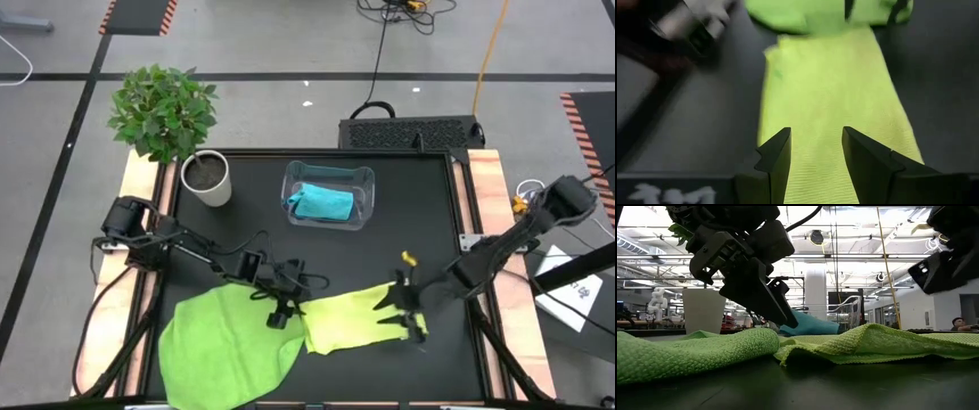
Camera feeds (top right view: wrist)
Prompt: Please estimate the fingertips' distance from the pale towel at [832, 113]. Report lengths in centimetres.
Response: Around 9.0 cm

